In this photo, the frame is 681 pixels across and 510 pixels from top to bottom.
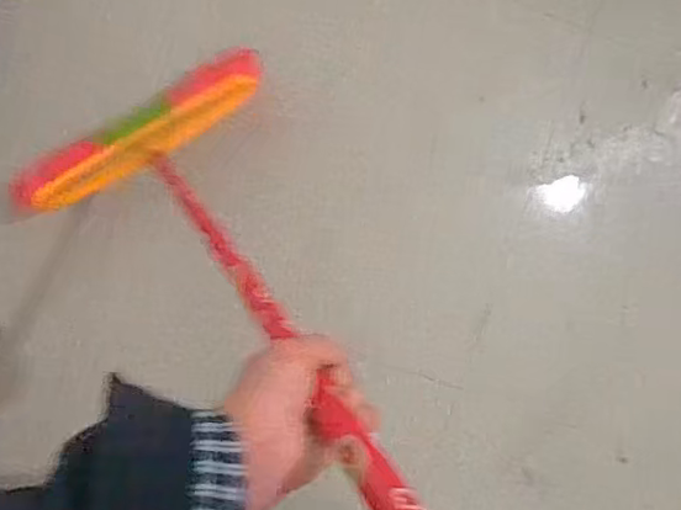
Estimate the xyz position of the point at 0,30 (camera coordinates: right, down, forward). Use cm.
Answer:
(-51.2, -33.7, 116.8)

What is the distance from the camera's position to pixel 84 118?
125.4cm

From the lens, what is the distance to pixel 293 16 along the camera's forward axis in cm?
129.7

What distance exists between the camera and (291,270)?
1383mm

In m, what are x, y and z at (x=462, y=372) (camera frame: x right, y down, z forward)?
(0.213, 0.206, 1.291)

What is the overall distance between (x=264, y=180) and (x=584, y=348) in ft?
2.042

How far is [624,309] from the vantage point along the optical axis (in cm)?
123.6

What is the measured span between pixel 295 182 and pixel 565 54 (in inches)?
19.50

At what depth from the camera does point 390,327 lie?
134.7 centimetres

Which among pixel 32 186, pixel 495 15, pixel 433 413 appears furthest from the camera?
pixel 433 413

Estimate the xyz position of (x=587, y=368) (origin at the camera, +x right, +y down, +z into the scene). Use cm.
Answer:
(41.6, 19.2, 124.2)

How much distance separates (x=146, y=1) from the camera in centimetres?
123.0

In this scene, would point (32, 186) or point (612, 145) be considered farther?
point (612, 145)

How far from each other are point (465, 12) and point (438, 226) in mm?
346

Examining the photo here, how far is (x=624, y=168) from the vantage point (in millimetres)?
1201

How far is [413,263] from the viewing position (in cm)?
133.3

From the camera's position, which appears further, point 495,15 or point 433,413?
point 433,413

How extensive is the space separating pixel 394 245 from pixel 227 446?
0.994 meters

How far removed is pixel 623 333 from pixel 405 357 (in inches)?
14.73

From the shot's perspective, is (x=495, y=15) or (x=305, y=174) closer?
(x=495, y=15)

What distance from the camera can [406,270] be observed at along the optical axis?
1.340 meters

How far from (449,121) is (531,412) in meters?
0.508

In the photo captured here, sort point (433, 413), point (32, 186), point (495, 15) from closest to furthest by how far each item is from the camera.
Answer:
point (32, 186)
point (495, 15)
point (433, 413)
